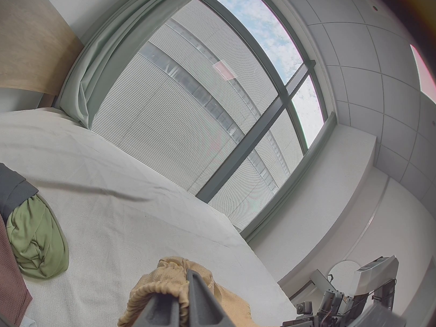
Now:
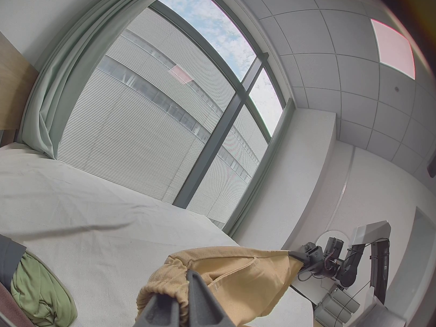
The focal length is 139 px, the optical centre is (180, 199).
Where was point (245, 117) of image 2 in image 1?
[284, 124]
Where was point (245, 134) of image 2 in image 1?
[280, 142]
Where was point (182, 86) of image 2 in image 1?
[224, 83]
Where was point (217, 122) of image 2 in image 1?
[253, 125]
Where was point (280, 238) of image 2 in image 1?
[297, 256]
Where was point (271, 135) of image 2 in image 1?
[309, 147]
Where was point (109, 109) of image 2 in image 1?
[149, 92]
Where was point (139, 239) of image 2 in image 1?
[154, 217]
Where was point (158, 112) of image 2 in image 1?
[196, 103]
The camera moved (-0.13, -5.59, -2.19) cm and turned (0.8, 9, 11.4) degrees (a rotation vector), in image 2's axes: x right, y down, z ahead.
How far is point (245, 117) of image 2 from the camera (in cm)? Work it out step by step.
Match in image 1: (284, 124)
Lens distortion: too large to triangulate
Estimated depth ≈ 156.3 cm
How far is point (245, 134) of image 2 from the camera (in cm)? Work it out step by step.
Match in image 1: (280, 142)
Lens distortion: too large to triangulate
Estimated depth ≈ 166.3 cm
